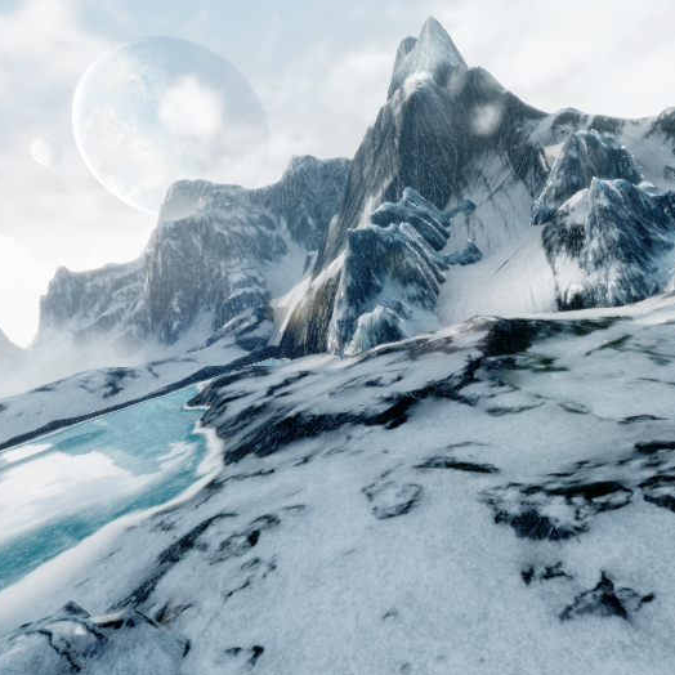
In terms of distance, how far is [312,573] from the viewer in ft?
16.3

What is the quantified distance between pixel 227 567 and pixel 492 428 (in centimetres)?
502

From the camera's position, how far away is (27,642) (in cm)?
434

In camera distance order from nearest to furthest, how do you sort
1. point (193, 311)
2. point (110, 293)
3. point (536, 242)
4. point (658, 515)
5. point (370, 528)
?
point (658, 515)
point (370, 528)
point (536, 242)
point (193, 311)
point (110, 293)

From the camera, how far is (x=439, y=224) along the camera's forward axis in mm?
33494

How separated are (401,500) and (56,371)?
2718 inches

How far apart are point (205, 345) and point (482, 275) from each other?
35544mm

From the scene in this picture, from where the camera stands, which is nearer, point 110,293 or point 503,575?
point 503,575

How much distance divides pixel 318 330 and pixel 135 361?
42050mm

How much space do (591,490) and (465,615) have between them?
6.81ft

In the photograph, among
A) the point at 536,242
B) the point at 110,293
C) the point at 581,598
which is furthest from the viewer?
the point at 110,293

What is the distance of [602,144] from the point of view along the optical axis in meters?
25.8

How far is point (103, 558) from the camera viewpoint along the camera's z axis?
306 inches

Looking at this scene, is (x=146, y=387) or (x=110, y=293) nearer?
(x=146, y=387)

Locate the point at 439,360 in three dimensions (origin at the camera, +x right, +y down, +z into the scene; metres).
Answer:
(3.09, 0.64, 12.18)

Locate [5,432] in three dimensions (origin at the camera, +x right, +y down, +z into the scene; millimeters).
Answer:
(-21729, 6125, 29036)

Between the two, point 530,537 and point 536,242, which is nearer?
point 530,537

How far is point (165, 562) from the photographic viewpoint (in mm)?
6452

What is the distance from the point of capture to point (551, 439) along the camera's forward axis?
6571 mm

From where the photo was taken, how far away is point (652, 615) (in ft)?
9.92

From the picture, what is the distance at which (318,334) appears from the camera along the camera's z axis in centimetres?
2764

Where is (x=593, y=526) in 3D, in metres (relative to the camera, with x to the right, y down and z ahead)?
(2.56, 1.87, 4.03)

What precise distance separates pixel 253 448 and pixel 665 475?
29.2ft
